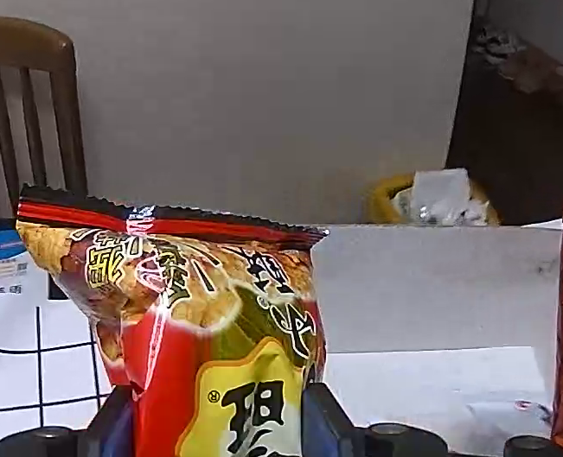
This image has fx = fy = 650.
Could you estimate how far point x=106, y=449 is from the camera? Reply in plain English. Close to 4 inches.
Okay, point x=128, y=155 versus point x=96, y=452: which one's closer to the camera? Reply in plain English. Pretty sure it's point x=96, y=452.
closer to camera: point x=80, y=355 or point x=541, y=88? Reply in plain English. Point x=80, y=355 is in front.
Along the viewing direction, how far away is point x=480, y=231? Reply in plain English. Depth: 15 inches.
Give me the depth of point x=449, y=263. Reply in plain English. Looks like 15 inches.
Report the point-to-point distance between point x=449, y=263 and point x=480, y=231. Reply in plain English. The distance is about 1 inch.
